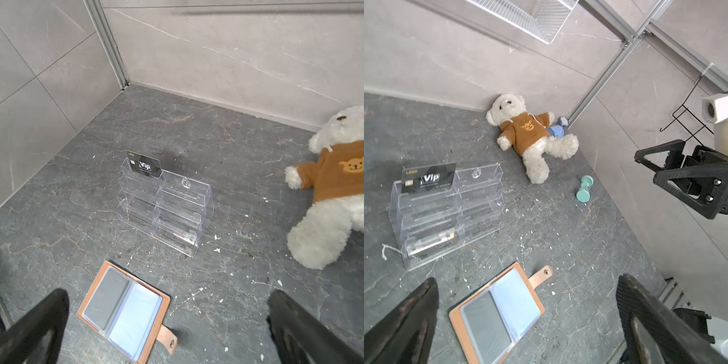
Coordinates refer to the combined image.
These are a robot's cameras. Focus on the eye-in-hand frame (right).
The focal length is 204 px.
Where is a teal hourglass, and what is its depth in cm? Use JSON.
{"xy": [584, 189], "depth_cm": 68.6}
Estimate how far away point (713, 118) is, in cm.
27.1
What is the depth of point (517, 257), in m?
0.454
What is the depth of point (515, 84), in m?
0.718
